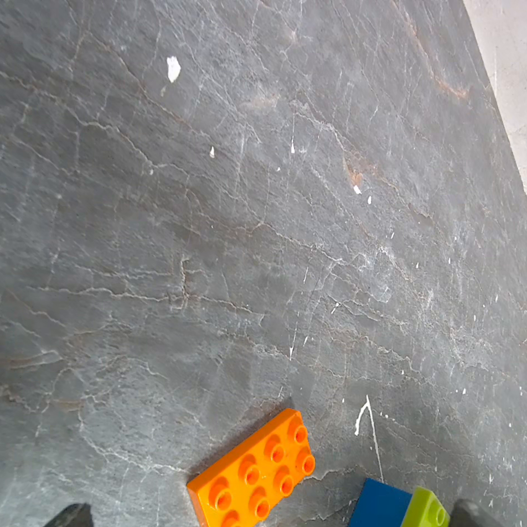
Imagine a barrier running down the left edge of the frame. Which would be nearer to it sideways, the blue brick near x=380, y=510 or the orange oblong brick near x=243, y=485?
The orange oblong brick
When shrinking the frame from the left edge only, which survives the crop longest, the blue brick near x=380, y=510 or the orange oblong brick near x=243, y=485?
The blue brick
